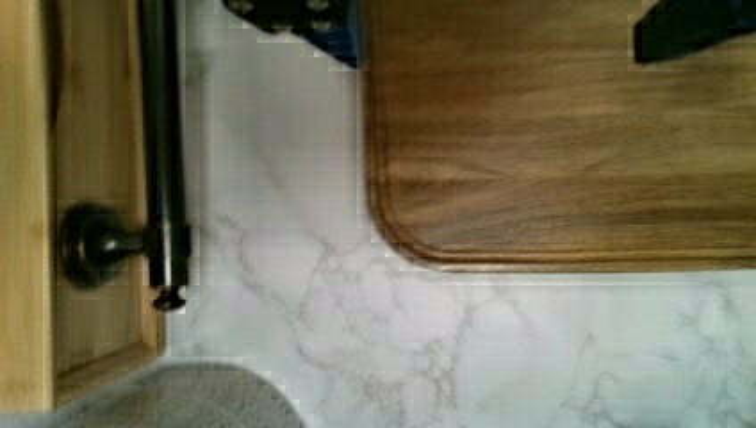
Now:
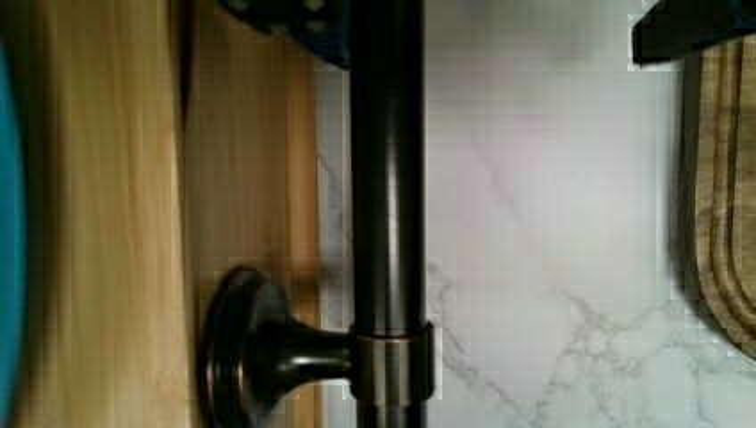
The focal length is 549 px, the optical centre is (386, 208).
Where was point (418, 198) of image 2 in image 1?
[181, 156]
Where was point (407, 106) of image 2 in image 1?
[172, 110]
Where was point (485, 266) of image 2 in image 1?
[266, 221]
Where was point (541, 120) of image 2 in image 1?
[292, 132]
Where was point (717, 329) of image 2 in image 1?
[399, 250]
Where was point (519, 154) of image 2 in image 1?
[282, 152]
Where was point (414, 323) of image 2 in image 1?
[177, 218]
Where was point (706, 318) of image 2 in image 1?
[393, 244]
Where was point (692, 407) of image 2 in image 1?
[390, 300]
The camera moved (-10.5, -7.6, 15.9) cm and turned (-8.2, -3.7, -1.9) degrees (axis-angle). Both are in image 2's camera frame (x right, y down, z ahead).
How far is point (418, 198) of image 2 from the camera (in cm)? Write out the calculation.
Match in image 1: (181, 156)
Lens distortion: small
Corrected for the turn = (181, 156) rotated by (8.2, 3.7, 1.9) degrees = (219, 71)
Shift in x = 219 - 418 = -199 px
Pixels from centre = 219 - 386 = -167 px
Depth = (focal length × move right - pixels from centre × move ahead) / shift = (549 × (-10.5) - (-167) × 15.9) / (-199) = (-5764.5 - (-2655.3)) / (-199) = -3109.2 / (-199) = 15.6 cm
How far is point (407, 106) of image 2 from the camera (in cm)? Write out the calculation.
Match in image 1: (172, 110)
Lens distortion: small
Corrected for the turn = (172, 110) rotated by (8.2, 3.7, 1.9) degrees = (210, 23)
Shift in x = 210 - 407 = -197 px
Pixels from centre = 210 - 386 = -176 px
Depth = (focal length × move right - pixels from centre × move ahead) / shift = (549 × (-10.5) - (-176) × 15.9) / (-197) = (-5764.5 - (-2798.4)) / (-197) = -2966.1 / (-197) = 15.1 cm
